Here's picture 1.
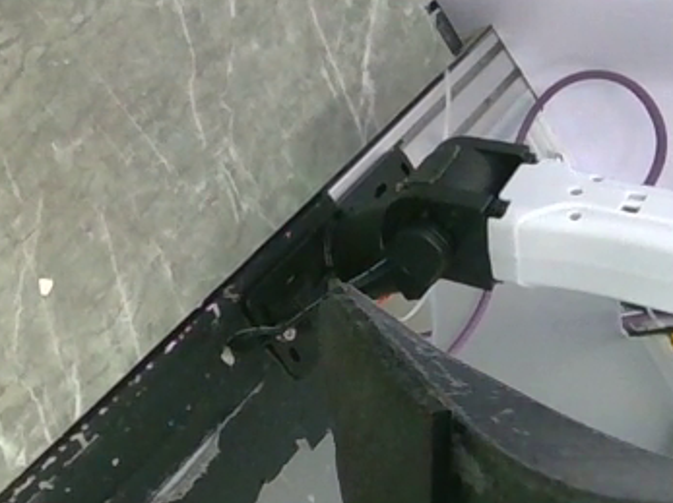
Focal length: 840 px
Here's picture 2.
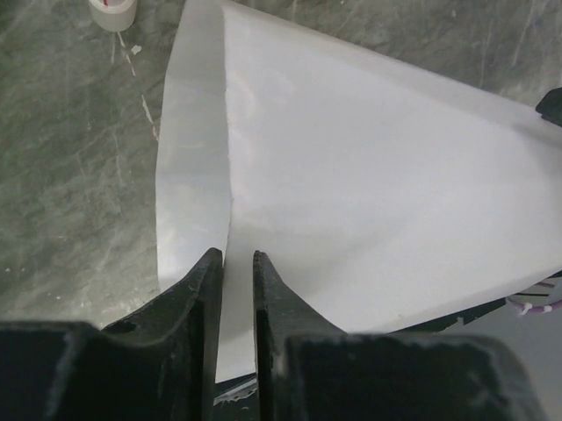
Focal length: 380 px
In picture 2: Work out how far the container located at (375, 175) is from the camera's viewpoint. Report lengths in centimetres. 17.9 cm
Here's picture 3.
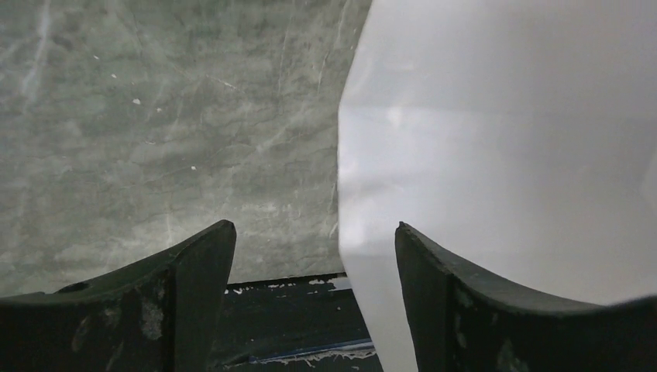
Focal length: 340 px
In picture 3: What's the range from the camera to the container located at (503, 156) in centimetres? 24.7 cm
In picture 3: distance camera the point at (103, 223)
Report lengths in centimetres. 19.0 cm
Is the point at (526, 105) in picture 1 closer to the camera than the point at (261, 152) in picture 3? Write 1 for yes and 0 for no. 0
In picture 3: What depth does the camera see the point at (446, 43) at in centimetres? 20.7 cm
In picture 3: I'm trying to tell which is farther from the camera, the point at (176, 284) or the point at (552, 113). The point at (552, 113)
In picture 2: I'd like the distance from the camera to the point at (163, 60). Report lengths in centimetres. 31.8 cm
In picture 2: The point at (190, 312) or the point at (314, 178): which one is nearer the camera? The point at (190, 312)
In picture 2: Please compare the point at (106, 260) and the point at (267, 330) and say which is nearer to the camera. The point at (267, 330)
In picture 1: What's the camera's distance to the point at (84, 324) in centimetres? 47.9 cm
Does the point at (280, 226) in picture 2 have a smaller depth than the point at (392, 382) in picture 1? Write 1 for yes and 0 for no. 0
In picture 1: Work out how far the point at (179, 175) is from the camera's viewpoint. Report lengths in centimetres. 53.9 cm
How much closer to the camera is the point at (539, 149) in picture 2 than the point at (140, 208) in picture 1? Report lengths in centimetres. 28.7 cm
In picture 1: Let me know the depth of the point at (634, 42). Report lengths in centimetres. 71.9 cm
